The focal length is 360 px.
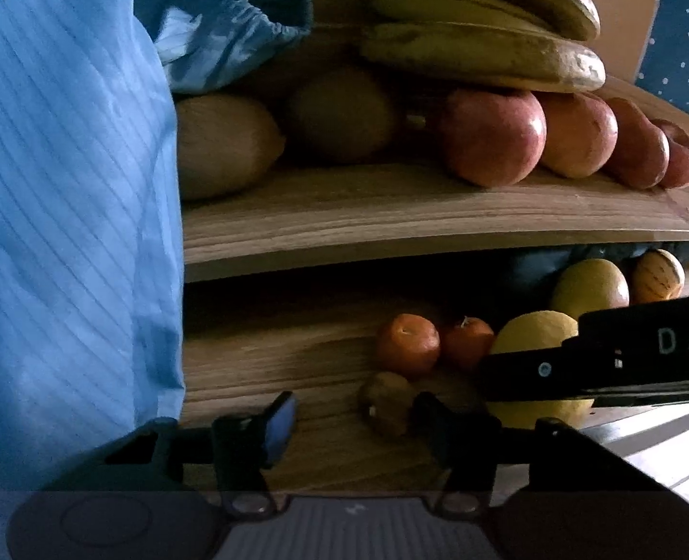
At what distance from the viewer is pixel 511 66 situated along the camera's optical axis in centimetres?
11.9

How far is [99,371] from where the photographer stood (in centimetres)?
7.6

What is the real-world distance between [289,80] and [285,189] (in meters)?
0.06

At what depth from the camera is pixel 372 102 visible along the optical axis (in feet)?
0.51

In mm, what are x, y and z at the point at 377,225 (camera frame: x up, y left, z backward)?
(23, -14, -150)

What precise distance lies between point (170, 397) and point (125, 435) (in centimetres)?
7.0

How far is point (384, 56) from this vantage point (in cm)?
14.0

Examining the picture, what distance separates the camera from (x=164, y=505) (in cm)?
4.9

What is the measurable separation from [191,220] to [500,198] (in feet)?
0.49

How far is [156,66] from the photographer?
0.09m

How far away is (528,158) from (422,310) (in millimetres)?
102

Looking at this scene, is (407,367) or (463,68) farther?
(407,367)

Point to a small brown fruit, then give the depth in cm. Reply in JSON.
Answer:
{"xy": [385, 403], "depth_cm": 14.8}

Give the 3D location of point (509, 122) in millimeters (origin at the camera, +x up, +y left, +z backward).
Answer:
(70, -71, -134)

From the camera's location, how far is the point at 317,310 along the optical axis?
19.9cm

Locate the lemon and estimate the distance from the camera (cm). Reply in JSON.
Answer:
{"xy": [531, 335], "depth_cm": 13.3}

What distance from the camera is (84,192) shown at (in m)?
0.07

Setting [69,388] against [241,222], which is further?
[241,222]

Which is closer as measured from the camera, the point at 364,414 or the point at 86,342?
the point at 86,342

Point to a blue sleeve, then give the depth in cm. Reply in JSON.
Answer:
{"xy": [68, 219], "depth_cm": 6.7}
